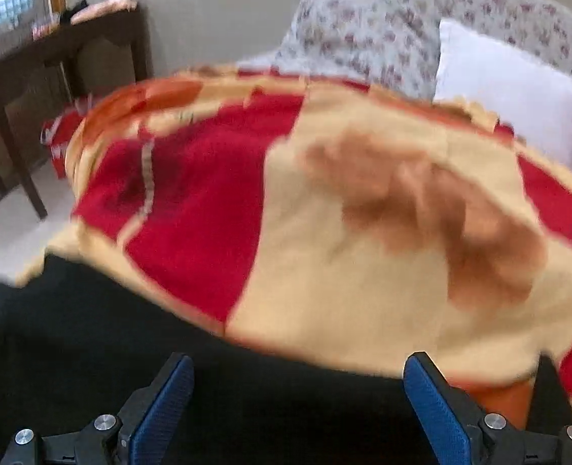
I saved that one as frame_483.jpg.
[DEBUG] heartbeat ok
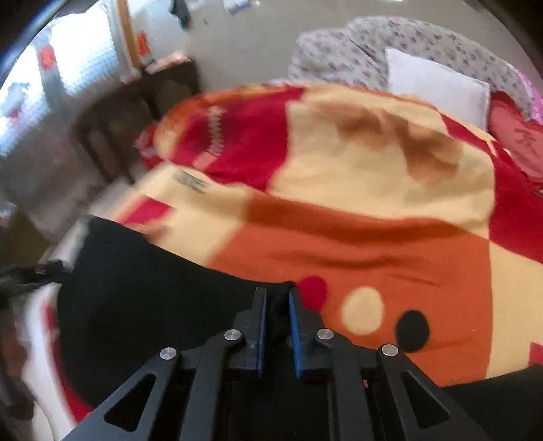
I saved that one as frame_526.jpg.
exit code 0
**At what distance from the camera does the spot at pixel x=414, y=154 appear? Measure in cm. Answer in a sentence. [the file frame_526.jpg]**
The image puts the spot at pixel x=414, y=154 at a depth of 16.5 cm.

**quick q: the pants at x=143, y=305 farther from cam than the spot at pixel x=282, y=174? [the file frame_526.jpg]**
No

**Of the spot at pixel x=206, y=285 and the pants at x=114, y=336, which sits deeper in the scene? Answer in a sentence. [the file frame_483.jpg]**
In terms of distance to the camera, between the spot at pixel x=206, y=285 and the pants at x=114, y=336 the larger belongs to the spot at pixel x=206, y=285.

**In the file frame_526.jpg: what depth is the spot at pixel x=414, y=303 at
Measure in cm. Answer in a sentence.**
The z-distance from the camera to the spot at pixel x=414, y=303 is 12.2 cm.

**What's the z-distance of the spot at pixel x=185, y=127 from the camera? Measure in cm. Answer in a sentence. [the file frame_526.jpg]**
Seen from the camera, the spot at pixel x=185, y=127 lies at a depth of 32.1 cm.

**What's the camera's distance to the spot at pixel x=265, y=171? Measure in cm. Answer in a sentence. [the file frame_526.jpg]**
The camera sees the spot at pixel x=265, y=171 at a depth of 23.2 cm.

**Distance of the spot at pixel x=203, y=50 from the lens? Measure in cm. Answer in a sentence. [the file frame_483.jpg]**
The spot at pixel x=203, y=50 lies at roughly 123.2 cm from the camera.

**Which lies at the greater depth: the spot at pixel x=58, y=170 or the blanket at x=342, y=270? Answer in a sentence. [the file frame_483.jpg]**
When the spot at pixel x=58, y=170 and the blanket at x=342, y=270 are compared by camera distance, the farther is the spot at pixel x=58, y=170.

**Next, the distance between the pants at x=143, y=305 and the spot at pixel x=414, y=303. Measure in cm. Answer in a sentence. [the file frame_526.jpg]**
From the pants at x=143, y=305 to the spot at pixel x=414, y=303 it is 19.0 cm.

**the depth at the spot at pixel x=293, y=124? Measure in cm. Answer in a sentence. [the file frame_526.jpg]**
The camera's distance to the spot at pixel x=293, y=124 comes out to 22.5 cm.

